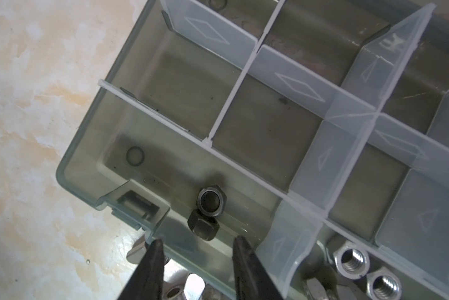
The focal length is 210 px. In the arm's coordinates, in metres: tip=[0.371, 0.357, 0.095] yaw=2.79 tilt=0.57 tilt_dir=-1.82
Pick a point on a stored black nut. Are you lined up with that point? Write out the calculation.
Stored black nut: at (203, 224)
Where the gripper would land: (207, 215)
Error right in the picture ≈ -0.003 m
Error up in the picture ≈ -0.005 m
Picture right, in the arm's axes = (cos(yaw), sin(yaw)) = (cos(2.79), sin(2.79)) = (-0.939, 0.344)
Picture up, in the arm's axes = (-sin(yaw), cos(yaw)) = (-0.344, -0.939)
Move = error right * picture right + error up * picture up = -0.003 * (-0.939, 0.344) + (-0.005) * (-0.344, -0.939) = (0.005, 0.004) m
New position = tip + move = (0.371, 0.357) + (0.005, 0.004) = (0.376, 0.361) m
Distance to move = sqrt(0.005^2 + 0.004^2) = 0.006 m
Lined up (within 0.02 m)? 0.006 < 0.02, so yes
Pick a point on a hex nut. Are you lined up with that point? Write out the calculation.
Hex nut: at (211, 199)
Where the gripper would land: (207, 215)
Error right in the picture ≈ 0.003 m
Error up in the picture ≈ 0.010 m
Picture right, in the arm's axes = (cos(yaw), sin(yaw)) = (cos(2.79), sin(2.79)) = (-0.939, 0.344)
Picture up, in the arm's axes = (-sin(yaw), cos(yaw)) = (-0.344, -0.939)
Move = error right * picture right + error up * picture up = 0.003 * (-0.939, 0.344) + 0.010 * (-0.344, -0.939) = (-0.006, -0.008) m
New position = tip + move = (0.371, 0.357) + (-0.006, -0.008) = (0.365, 0.349) m
Distance to move = sqrt((-0.006)^2 + (-0.008)^2) = 0.010 m
Lined up (within 0.02 m)? 0.010 < 0.02, so yes
